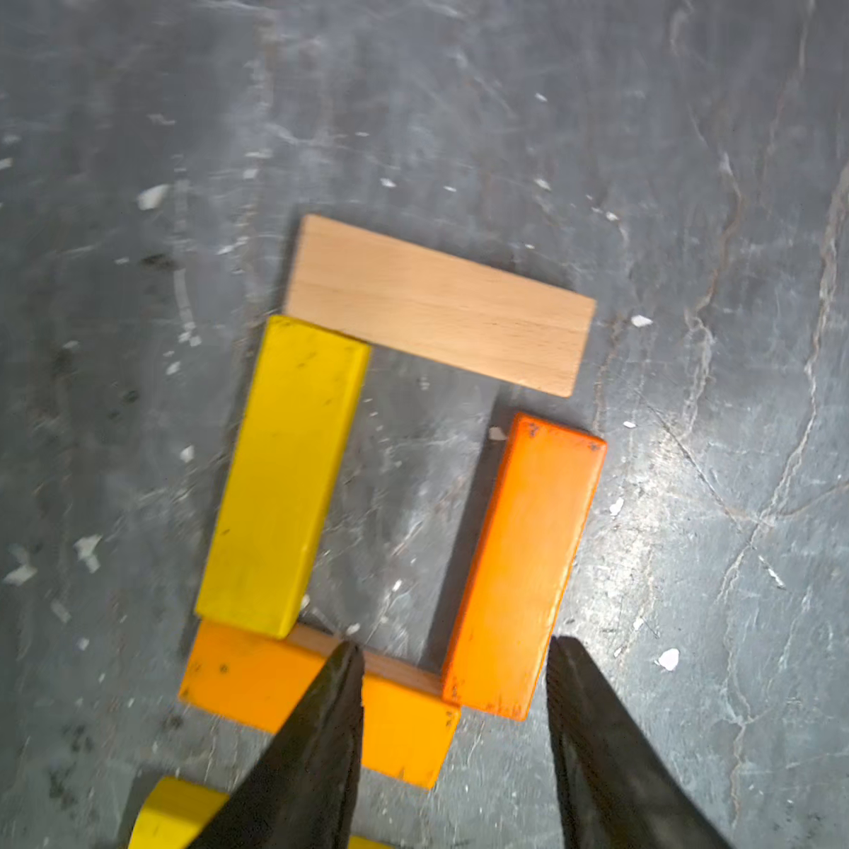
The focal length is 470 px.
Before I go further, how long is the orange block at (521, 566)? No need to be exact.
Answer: 9 cm
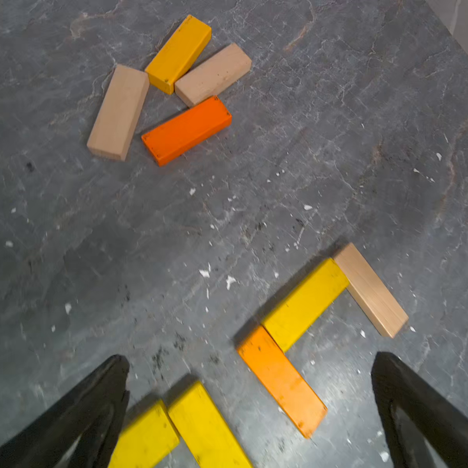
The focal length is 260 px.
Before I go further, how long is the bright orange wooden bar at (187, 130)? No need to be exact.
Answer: 9 cm
